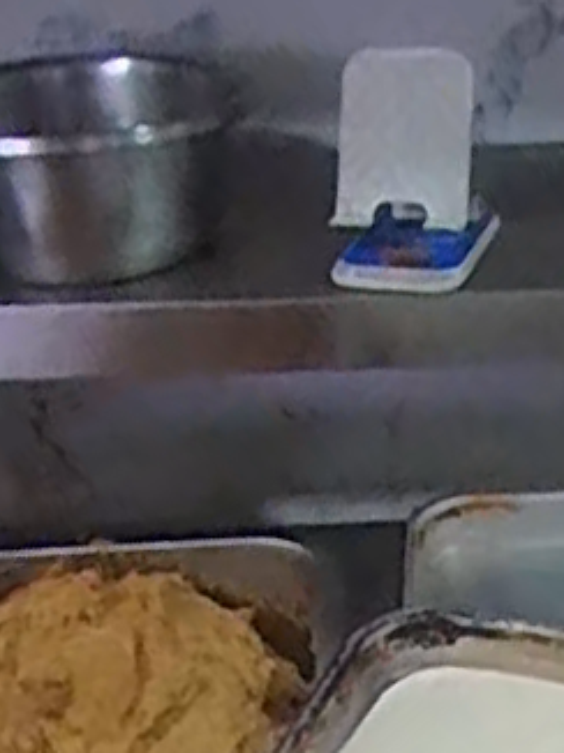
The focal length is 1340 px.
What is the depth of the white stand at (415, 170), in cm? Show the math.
Edges: (415, 47), (415, 294)
Actual span: about 13.2 cm
Span in the image = 294 - 47 = 247 px
Depth = focal length * actual span / span in the image = 1340 * 13.2 / 247 = 71.6 cm
